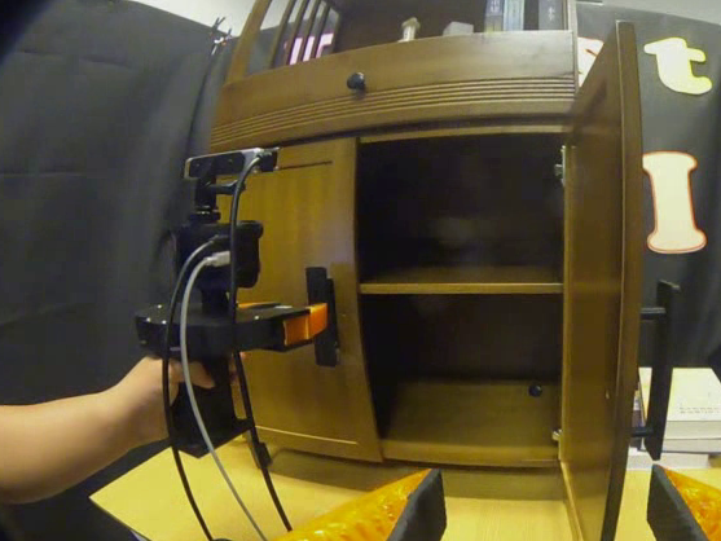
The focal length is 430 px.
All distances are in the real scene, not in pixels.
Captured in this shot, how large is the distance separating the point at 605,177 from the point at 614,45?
3.88 inches

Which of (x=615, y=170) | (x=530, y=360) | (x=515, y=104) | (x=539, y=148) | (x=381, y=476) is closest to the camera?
(x=615, y=170)

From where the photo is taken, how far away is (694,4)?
836 millimetres

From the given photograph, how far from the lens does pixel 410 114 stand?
1.632 feet

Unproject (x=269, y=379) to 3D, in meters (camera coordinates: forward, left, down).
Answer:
(0.626, 0.153, 0.181)

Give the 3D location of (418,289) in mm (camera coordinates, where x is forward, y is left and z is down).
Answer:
(522, -74, 27)

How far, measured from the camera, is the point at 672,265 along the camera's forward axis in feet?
2.77

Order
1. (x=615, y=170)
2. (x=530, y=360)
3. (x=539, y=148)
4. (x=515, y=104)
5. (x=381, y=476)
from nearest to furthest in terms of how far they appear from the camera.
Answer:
1. (x=615, y=170)
2. (x=515, y=104)
3. (x=539, y=148)
4. (x=381, y=476)
5. (x=530, y=360)

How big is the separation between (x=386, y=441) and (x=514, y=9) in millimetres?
840

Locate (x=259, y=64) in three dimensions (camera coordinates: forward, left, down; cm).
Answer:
(69.8, 24.2, -43.0)

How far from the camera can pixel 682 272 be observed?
2.734 ft

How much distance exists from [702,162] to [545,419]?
89.4 cm

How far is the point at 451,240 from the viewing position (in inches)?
32.26

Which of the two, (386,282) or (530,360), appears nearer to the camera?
(386,282)

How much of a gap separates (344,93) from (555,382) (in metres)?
0.72

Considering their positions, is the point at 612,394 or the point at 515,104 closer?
the point at 612,394

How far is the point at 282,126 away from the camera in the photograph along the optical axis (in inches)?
22.73

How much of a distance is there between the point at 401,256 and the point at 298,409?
40.9 centimetres

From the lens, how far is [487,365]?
85.2 cm

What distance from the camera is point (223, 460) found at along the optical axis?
0.75 meters

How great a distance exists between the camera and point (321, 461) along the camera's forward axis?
73.2 centimetres

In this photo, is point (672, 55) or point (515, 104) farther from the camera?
point (672, 55)

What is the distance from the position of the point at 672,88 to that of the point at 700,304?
0.74 meters
